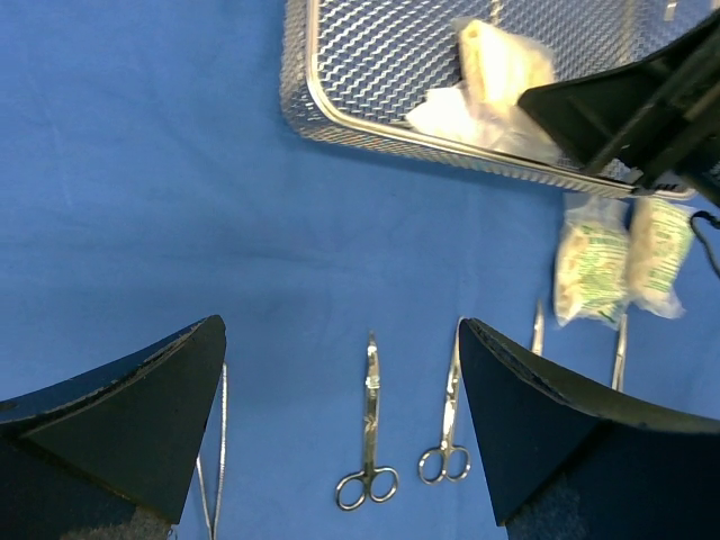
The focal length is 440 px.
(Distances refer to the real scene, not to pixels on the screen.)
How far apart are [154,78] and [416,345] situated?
0.247 metres

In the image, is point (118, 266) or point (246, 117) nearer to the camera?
point (118, 266)

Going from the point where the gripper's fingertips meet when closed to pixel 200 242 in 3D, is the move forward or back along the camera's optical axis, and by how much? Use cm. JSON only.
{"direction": "forward", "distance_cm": 11.4}

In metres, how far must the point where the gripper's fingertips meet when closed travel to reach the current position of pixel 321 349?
0.160

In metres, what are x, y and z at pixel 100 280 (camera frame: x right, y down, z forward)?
(-0.142, 0.003, 0.242)

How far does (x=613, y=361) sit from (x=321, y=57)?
0.400 metres

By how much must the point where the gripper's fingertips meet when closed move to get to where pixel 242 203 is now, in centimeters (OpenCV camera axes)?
(-6.6, -6.1, 12.2)

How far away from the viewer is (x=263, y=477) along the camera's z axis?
29.5cm

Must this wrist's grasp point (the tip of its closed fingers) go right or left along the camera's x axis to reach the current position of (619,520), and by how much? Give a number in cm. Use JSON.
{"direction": "right", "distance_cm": 4.3}

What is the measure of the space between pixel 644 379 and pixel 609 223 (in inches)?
7.49

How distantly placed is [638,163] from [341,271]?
208 mm

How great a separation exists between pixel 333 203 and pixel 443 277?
0.107 metres

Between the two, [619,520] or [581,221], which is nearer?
[619,520]

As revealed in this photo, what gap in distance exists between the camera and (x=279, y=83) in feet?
0.898

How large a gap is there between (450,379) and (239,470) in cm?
17.3

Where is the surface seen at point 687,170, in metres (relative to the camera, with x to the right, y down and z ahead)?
(0.201, -0.064, 0.266)

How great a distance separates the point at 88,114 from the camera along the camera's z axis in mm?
232

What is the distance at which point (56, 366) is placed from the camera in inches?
9.34

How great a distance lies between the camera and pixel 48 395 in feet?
0.266

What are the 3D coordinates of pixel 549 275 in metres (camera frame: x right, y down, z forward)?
(0.172, 0.000, 0.394)

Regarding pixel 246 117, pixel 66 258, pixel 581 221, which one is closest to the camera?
pixel 66 258

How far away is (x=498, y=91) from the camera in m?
0.302

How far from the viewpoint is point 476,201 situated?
1.148 ft

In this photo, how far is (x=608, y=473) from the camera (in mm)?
61

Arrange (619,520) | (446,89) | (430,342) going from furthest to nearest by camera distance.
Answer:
(430,342) > (446,89) > (619,520)

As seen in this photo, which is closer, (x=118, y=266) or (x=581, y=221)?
(x=118, y=266)

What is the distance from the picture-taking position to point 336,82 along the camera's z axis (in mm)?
289
